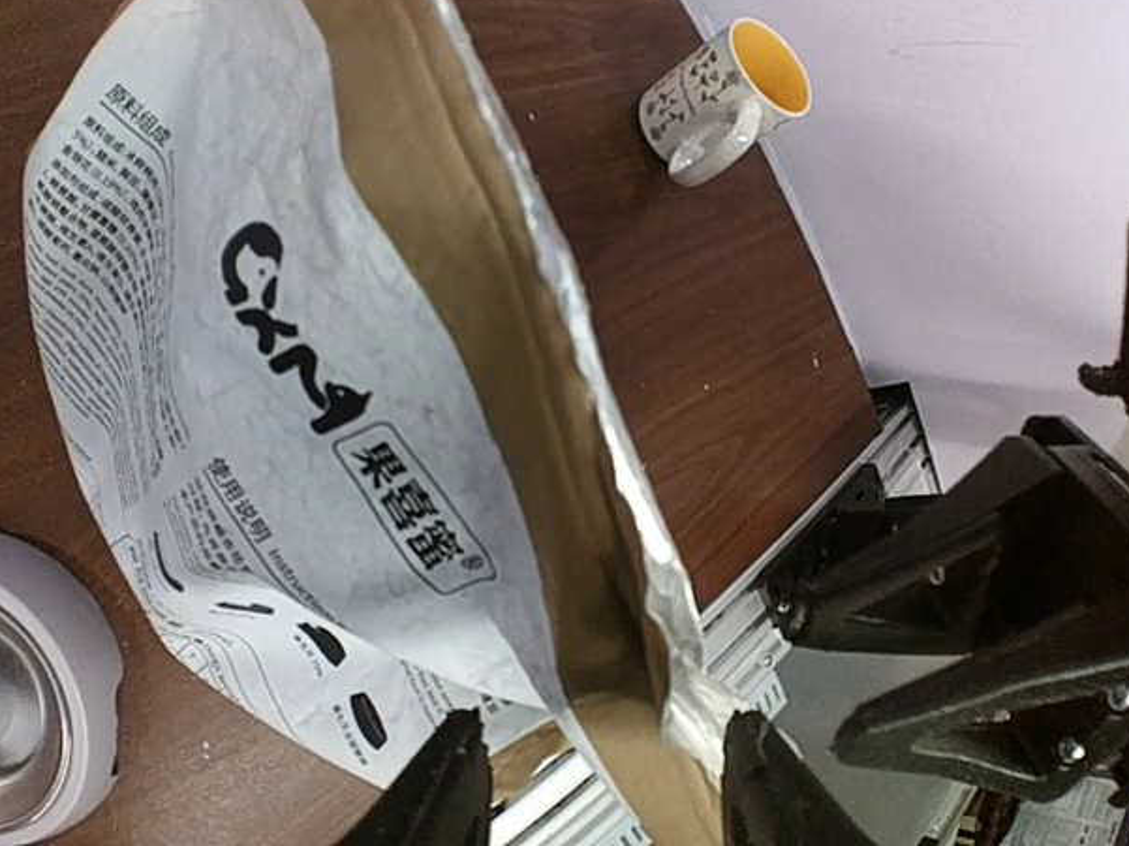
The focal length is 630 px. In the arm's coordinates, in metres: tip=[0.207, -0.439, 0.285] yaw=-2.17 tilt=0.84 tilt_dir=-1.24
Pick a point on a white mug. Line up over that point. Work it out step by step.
White mug: at (737, 89)
Going straight down, the gripper lands at: (330, 598)
Error right in the picture ≈ 0.208 m
Error up in the picture ≈ 0.342 m
Picture right, in the arm's axes = (cos(yaw), sin(yaw)) = (cos(-2.17), sin(-2.17)) = (-0.564, -0.826)
Picture up, in the arm's axes = (-sin(yaw), cos(yaw)) = (0.826, -0.564)
Move = error right × picture right + error up × picture up = 0.208 × (-0.564, -0.826) + 0.342 × (0.826, -0.564) = (0.165, -0.365) m
Target = tip + move = (0.207, -0.439) + (0.165, -0.365) = (0.372, -0.804) m
Distance to move = √(0.165² + (-0.365)²) = 0.401 m
Lined up before moving (within 0.02 m)? 0.401 ≥ 0.02, so no
